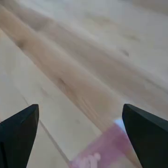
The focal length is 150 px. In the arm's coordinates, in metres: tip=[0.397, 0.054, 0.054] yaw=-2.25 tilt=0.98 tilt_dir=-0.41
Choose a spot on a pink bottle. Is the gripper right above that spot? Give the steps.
Pink bottle: pixel (103, 149)
Going straight down, the gripper lands at: (98, 131)
Offset right in the picture ~ 0.002 m
Offset up in the picture ~ -0.017 m
Picture right, in the arm's axes = (cos(yaw), sin(yaw)) = (cos(-2.25), sin(-2.25)) = (-0.628, -0.778)
Picture up, in the arm's axes = (-sin(yaw), cos(yaw)) = (0.778, -0.628)
Move = offset right * picture right + offset up * picture up = 0.002 * (-0.628, -0.778) + (-0.017) * (0.778, -0.628) = (-0.014, 0.009) m
New position = tip + move = (0.397, 0.054) + (-0.014, 0.009) = (0.383, 0.063) m
Distance to move = sqrt((-0.014)**2 + 0.009**2) = 0.017 m
Lined up (within 0.02 m)? 0.017 < 0.02, so yes
